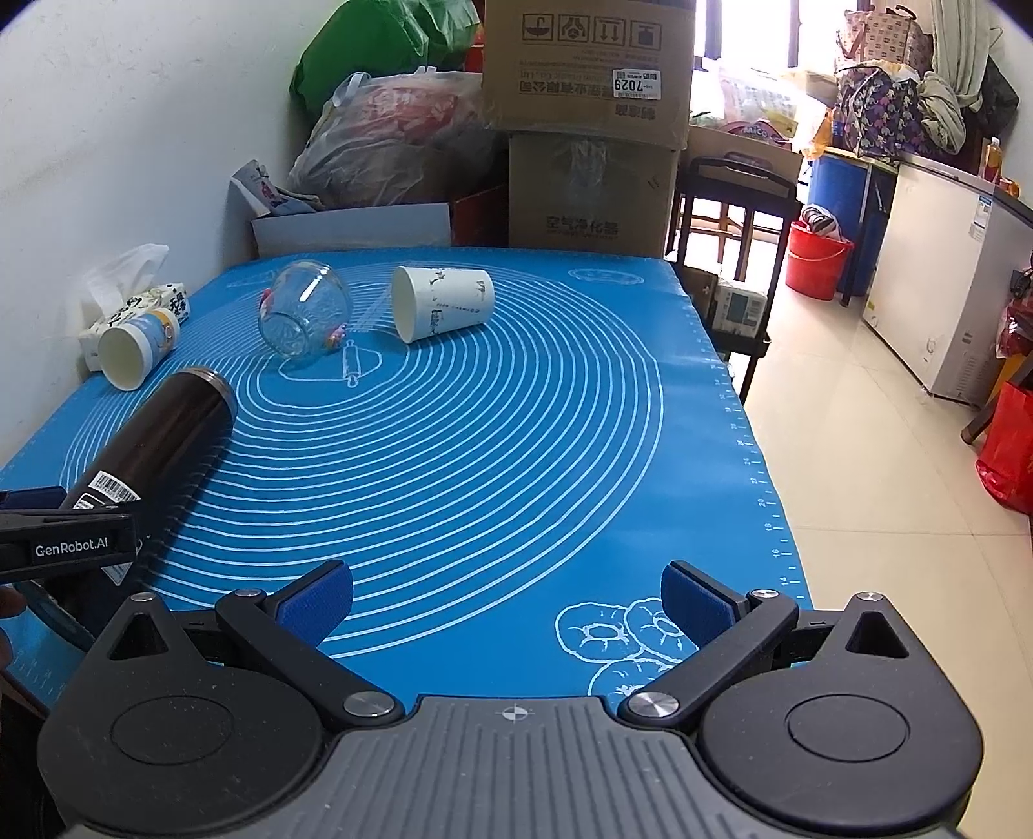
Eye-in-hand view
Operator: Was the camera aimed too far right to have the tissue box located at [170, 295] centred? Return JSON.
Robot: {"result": "yes"}
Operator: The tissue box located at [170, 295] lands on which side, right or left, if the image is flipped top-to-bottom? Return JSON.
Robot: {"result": "left"}
